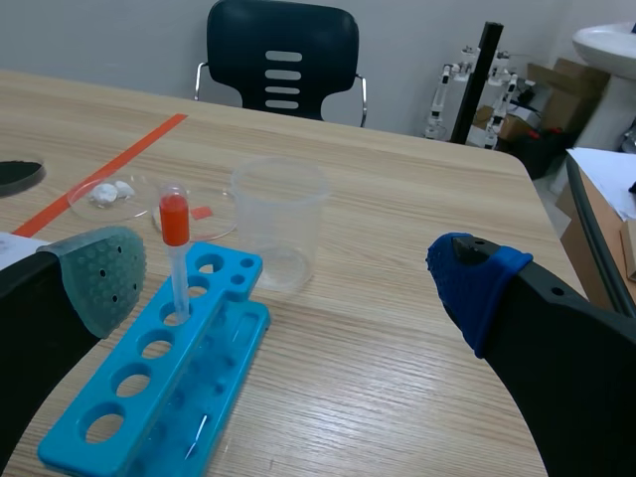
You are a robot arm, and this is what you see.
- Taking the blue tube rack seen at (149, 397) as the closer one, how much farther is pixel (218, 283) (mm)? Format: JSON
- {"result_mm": 62}
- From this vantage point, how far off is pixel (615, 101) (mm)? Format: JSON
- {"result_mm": 1849}
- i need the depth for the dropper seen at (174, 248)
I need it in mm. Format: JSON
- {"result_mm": 175}
